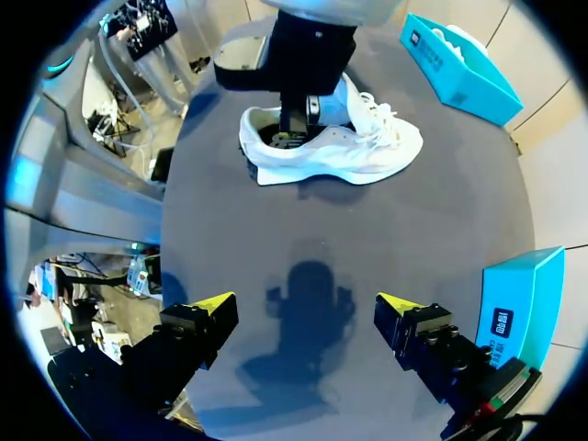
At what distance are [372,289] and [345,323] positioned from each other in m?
0.067

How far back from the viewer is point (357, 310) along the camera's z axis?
0.891ft

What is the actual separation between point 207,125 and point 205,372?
51.1cm

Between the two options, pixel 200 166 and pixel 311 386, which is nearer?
pixel 311 386

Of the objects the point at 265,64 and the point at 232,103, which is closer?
the point at 265,64

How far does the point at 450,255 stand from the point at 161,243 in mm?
546

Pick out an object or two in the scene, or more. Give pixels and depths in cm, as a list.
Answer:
- shoe (367, 152): 24.2 cm

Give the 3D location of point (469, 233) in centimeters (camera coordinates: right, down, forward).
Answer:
(31.9, 1.5, 27.8)

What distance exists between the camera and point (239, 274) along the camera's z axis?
28.8 cm

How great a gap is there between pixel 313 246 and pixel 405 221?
156mm

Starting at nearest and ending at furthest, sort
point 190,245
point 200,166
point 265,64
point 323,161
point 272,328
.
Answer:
point 265,64 → point 323,161 → point 272,328 → point 190,245 → point 200,166

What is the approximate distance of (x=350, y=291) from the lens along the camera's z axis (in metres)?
0.277

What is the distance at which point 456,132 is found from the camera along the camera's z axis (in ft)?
1.027

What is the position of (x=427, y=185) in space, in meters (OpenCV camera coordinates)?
(0.219, -0.074, 0.297)

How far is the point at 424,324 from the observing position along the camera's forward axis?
2.56 inches

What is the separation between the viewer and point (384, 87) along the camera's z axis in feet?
1.105

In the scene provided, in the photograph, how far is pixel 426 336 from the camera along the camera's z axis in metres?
0.061

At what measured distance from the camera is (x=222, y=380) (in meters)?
0.256
